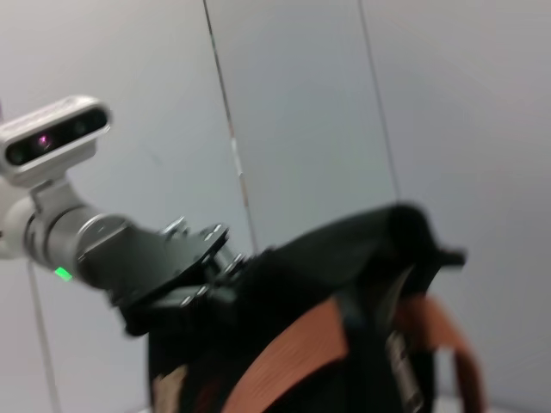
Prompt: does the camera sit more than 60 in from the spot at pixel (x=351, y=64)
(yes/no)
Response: No

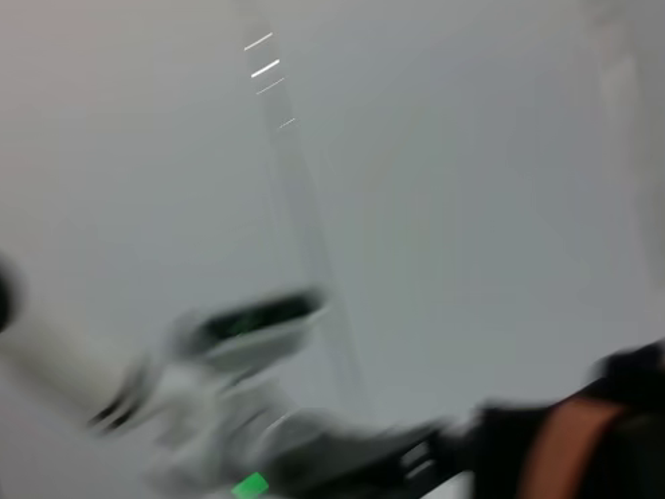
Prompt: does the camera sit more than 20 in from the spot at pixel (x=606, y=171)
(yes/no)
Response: Yes

